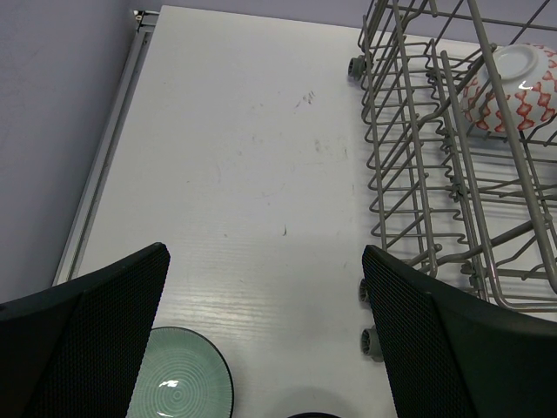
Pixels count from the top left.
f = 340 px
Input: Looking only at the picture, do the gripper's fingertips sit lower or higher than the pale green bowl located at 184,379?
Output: higher
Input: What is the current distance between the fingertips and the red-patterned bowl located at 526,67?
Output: approximately 41.4 cm
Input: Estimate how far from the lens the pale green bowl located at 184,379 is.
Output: approximately 31.5 cm
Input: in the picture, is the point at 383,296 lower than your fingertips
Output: yes
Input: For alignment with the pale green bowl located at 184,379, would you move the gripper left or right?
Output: left
